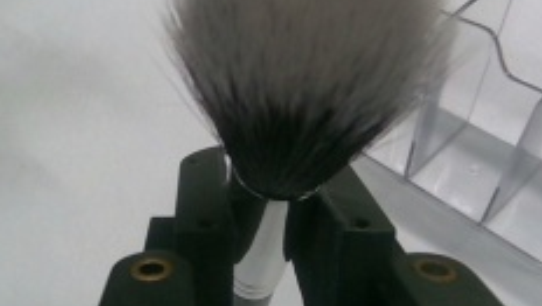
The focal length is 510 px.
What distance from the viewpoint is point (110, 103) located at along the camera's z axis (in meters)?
0.323

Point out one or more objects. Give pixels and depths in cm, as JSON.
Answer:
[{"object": "makeup brush", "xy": [300, 52], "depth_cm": 6.7}, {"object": "organizer", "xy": [533, 138], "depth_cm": 19.8}]

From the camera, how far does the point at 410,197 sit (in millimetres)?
264

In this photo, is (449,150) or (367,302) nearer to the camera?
(367,302)

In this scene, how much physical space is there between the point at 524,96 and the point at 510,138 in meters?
0.021

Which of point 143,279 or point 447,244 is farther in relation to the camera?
point 447,244

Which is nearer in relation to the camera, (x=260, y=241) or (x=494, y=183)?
(x=260, y=241)

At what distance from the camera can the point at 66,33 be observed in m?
0.380

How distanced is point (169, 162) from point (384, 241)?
0.224 m

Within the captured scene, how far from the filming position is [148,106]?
320mm

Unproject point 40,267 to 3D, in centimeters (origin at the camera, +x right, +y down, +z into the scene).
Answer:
(-11.7, 5.8, 24.5)

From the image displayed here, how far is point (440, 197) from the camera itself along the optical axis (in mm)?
259

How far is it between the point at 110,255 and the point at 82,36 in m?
0.201

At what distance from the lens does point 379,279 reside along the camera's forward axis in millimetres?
78

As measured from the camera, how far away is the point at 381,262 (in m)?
0.078

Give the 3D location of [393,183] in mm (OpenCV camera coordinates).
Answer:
(62, 16, 270)

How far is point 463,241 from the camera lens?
9.69 inches

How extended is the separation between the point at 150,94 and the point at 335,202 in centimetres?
26.2
